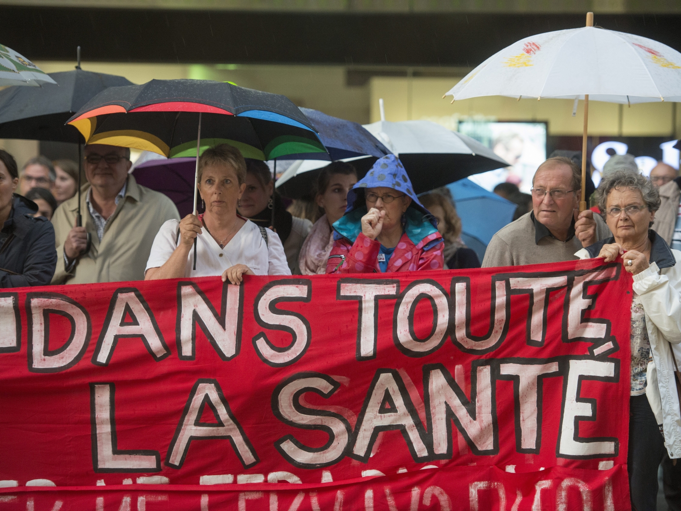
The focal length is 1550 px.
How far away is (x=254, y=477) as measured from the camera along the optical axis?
24.7 ft

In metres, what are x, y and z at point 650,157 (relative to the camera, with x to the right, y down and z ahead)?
(4.20, -1.32, 20.95)

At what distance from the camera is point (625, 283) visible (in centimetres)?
738

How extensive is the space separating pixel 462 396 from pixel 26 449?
2.15 metres

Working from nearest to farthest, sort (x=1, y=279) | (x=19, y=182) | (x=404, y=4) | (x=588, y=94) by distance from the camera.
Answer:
(x=588, y=94) → (x=1, y=279) → (x=19, y=182) → (x=404, y=4)

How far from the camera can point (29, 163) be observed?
13998 mm

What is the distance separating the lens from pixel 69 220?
10357 mm

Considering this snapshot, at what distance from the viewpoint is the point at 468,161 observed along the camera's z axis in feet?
40.9

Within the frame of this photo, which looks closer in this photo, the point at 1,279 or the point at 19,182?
the point at 1,279

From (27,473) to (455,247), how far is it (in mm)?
4271

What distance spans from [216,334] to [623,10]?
1334 centimetres

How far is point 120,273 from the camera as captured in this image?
385 inches

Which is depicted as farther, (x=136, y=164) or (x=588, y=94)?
(x=136, y=164)

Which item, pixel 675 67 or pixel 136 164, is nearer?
pixel 675 67

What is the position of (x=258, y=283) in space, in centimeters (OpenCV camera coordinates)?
(-41, 14, 778)

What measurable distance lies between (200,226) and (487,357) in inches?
61.1

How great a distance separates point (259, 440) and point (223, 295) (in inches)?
29.7

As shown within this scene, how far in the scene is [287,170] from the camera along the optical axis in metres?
12.7

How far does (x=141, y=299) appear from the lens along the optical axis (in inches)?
305

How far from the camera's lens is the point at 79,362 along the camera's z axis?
25.1 ft

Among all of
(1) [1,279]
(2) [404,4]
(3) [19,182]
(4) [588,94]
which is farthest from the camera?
(2) [404,4]

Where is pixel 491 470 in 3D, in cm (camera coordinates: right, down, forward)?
(73, 103, 745)

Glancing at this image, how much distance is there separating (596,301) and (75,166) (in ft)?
27.9
